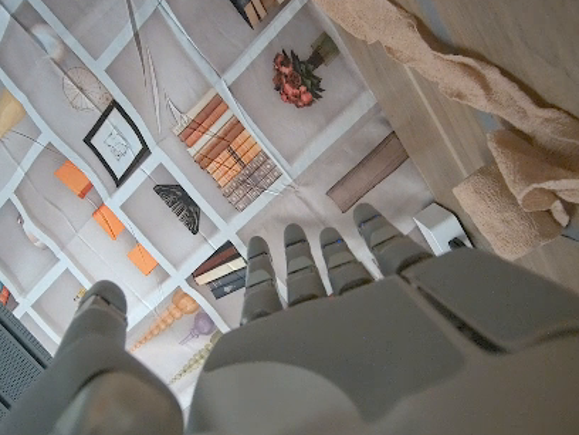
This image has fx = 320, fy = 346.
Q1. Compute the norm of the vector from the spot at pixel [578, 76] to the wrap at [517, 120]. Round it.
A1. 2 in

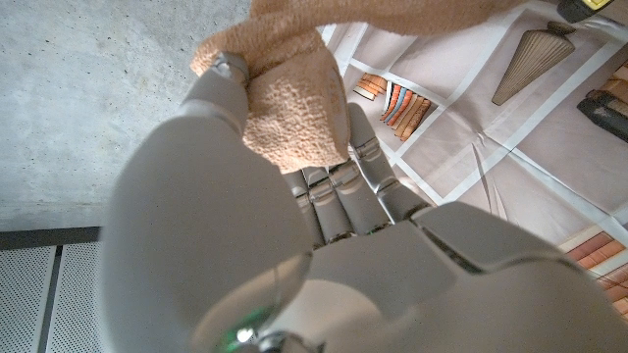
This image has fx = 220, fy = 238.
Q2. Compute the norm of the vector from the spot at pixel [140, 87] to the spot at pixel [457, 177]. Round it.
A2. 40 in

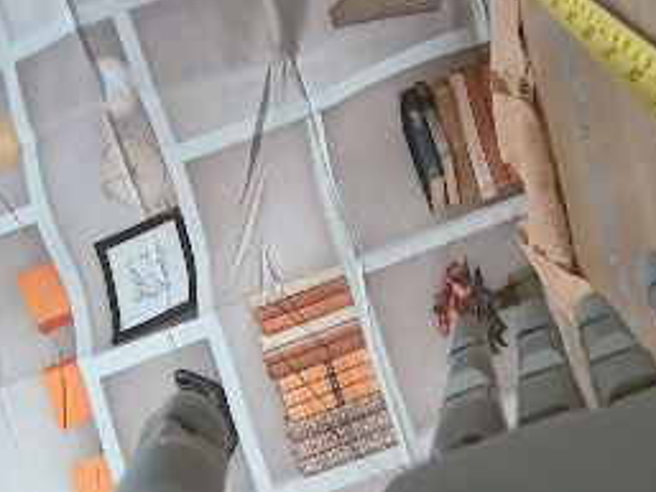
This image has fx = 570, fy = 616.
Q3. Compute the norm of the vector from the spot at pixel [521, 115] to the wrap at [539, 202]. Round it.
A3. 3 in

